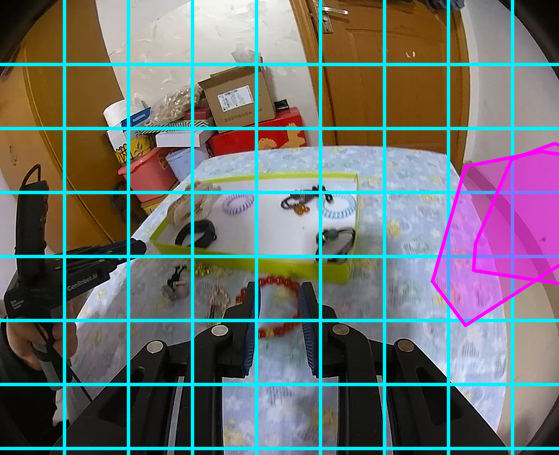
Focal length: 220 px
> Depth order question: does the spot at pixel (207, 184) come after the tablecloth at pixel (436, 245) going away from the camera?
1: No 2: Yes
2
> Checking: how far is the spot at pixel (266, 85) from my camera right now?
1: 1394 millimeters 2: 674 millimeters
2
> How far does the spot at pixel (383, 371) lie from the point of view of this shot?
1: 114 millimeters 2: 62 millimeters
2
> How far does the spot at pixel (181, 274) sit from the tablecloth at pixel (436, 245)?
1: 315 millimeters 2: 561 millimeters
1
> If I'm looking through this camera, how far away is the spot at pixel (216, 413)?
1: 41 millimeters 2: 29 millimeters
1
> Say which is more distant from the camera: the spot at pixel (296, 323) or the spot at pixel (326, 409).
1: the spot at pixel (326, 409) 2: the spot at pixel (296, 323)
2
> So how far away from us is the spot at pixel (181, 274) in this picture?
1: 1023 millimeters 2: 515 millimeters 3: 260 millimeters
3
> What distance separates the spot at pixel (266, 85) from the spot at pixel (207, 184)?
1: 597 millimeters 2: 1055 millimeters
1
